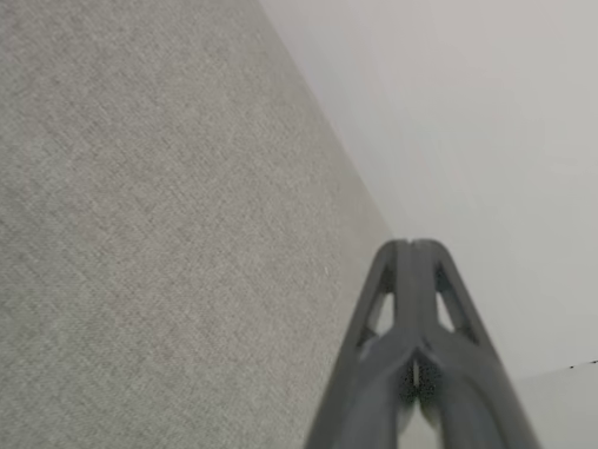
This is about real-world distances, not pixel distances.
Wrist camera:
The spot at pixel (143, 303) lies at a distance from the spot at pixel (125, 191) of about 44 millimetres.
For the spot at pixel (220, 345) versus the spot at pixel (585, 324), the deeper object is the spot at pixel (585, 324).
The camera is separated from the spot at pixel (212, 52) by 335 millimetres.
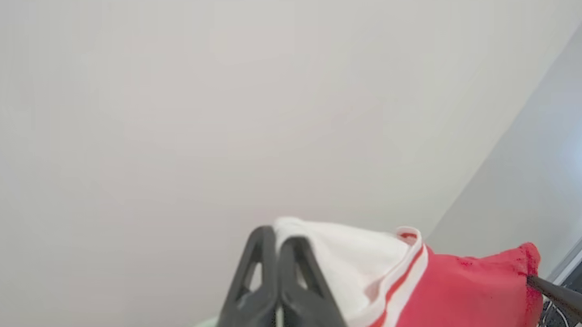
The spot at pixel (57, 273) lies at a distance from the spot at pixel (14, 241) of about 54 millimetres.
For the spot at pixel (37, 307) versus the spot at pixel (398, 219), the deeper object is the spot at pixel (398, 219).
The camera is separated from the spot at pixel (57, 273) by 375 millimetres.
